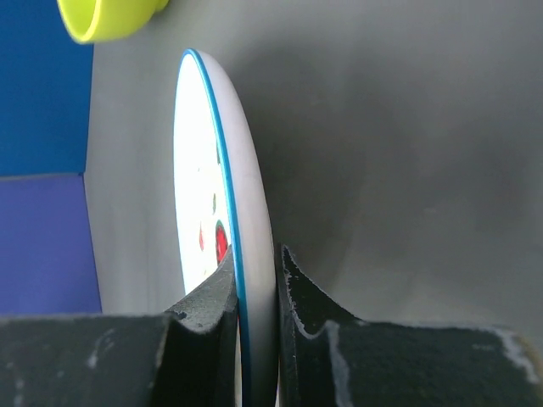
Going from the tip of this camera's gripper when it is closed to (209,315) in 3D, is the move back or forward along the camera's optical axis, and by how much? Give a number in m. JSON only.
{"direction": "back", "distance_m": 0.075}

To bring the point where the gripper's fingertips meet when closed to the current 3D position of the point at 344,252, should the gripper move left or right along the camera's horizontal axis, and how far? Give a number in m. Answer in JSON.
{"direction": "right", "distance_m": 0.041}

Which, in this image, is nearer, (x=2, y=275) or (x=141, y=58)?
(x=141, y=58)

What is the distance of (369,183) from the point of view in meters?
0.150

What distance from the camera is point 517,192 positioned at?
0.110 metres

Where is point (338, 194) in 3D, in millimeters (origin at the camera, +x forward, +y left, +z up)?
(164, -33, 6)

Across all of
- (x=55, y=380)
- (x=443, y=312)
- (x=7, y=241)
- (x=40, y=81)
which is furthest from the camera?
(x=7, y=241)

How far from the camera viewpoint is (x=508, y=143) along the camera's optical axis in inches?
4.31

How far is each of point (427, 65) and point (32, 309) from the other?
646 mm

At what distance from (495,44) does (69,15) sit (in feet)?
0.915

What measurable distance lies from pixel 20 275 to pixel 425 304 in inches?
23.21

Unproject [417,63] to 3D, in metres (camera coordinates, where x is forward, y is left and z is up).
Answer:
(0.125, -0.056, 0.055)

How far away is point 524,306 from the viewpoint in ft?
0.377

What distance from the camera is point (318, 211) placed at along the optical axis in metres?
0.176

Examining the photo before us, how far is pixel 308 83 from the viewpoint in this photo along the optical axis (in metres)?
0.165

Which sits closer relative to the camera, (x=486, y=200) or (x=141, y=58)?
(x=486, y=200)

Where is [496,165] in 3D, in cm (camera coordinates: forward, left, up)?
(11.3, -7.7, 1.4)

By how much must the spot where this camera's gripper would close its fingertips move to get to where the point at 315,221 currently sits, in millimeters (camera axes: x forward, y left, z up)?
(30, -27, 12)

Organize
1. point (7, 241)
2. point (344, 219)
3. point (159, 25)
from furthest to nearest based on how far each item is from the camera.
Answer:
1. point (7, 241)
2. point (159, 25)
3. point (344, 219)

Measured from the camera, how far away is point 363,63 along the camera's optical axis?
0.141 metres

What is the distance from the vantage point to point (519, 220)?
0.111 meters

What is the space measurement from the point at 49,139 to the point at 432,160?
1.562ft

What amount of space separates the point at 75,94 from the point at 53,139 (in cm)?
7.5

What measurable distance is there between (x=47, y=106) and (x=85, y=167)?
113 mm

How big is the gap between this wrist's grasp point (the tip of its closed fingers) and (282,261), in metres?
0.034

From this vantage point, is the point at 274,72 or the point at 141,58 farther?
the point at 141,58

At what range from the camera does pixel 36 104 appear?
1.297 ft
